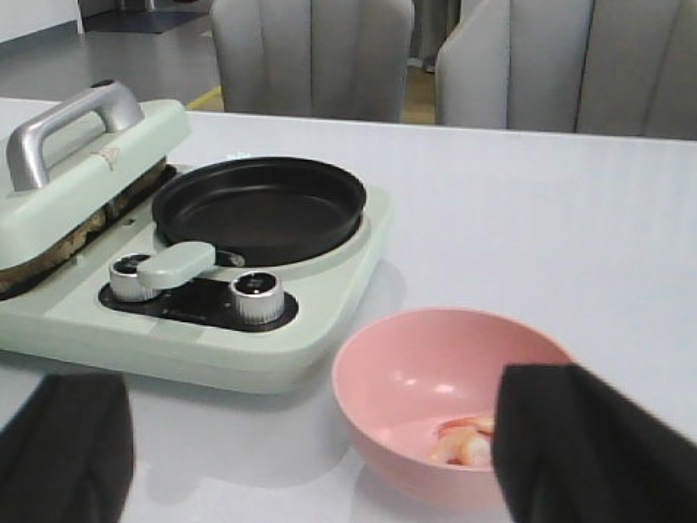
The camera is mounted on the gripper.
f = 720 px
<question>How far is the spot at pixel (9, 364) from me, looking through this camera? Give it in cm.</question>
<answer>49.6 cm.</answer>
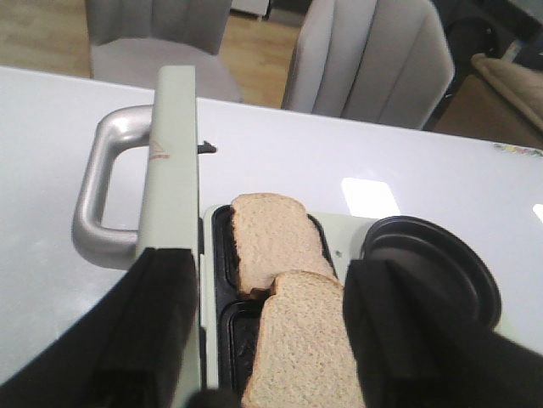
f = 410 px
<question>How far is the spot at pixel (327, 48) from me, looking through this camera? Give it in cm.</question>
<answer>120.9 cm.</answer>
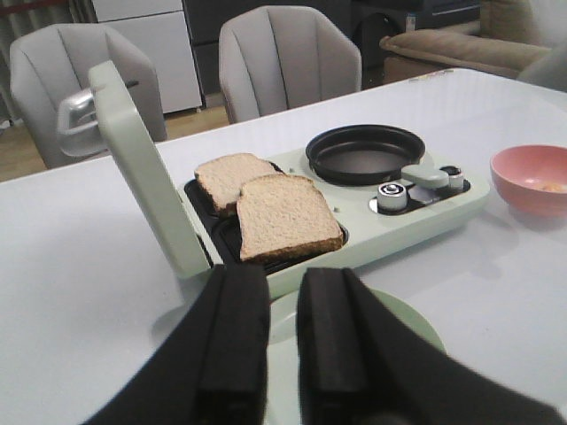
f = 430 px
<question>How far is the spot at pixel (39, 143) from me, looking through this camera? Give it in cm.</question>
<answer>150.2 cm.</answer>
